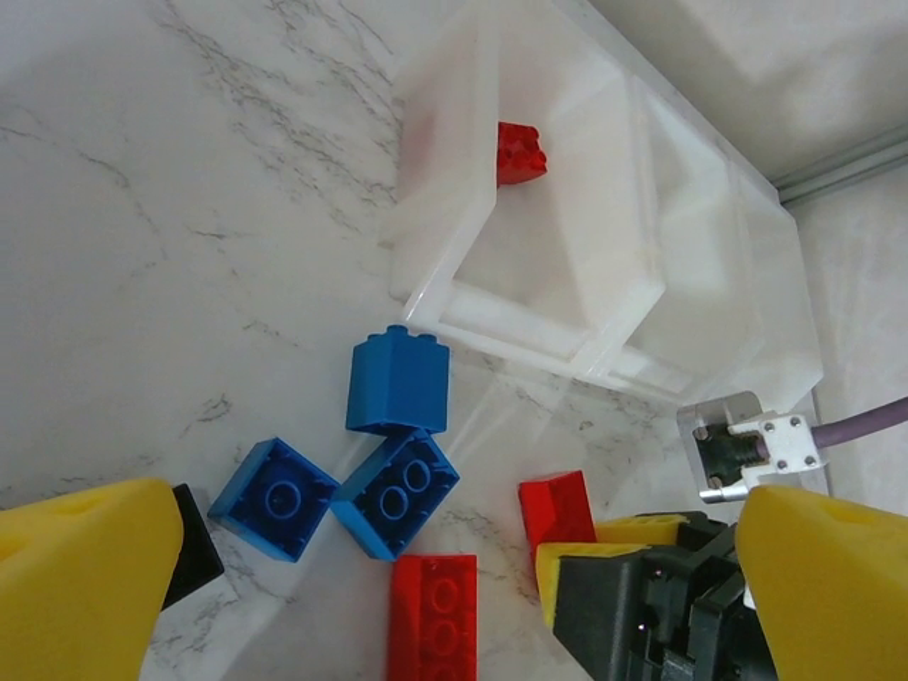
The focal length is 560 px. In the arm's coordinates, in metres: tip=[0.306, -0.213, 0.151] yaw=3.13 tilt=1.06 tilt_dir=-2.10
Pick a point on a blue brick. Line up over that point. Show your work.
Blue brick: at (275, 500)
Going straight down, the gripper lands at: (217, 519)
Gap right in the image ≈ 0.020 m
Gap up in the image ≈ 0.007 m
Image right, in the arm's axes = (cos(yaw), sin(yaw)) = (cos(3.13), sin(3.13)) = (-1.000, 0.012)
Image up, in the arm's axes = (-sin(yaw), cos(yaw)) = (-0.012, -1.000)
Move = gap right · image right + gap up · image up = 0.020 · (-1.000, 0.012) + 0.007 · (-0.012, -1.000) = (-0.020, -0.007) m
Target = tip + move = (0.306, -0.213) + (-0.020, -0.007) = (0.286, -0.220) m
Distance to move = √((-0.020)² + (-0.007)²) = 0.021 m
Already lined up (within 0.02 m)? 0.021 ≥ 0.02, so no
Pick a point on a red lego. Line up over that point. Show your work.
Red lego: at (433, 588)
Going straight down, the gripper lands at: (217, 519)
Gap right in the image ≈ 0.091 m
Gap up in the image ≈ -0.024 m
Image right, in the arm's axes = (cos(yaw), sin(yaw)) = (cos(3.13), sin(3.13)) = (-1.000, 0.012)
Image up, in the arm's axes = (-sin(yaw), cos(yaw)) = (-0.012, -1.000)
Move = gap right · image right + gap up · image up = 0.091 · (-1.000, 0.012) + (-0.024) · (-0.012, -1.000) = (-0.091, 0.025) m
Target = tip + move = (0.306, -0.213) + (-0.091, 0.025) = (0.215, -0.188) m
Distance to move = √((-0.091)² + 0.025²) = 0.094 m
Already lined up (within 0.02 m)? 0.094 ≥ 0.02, so no
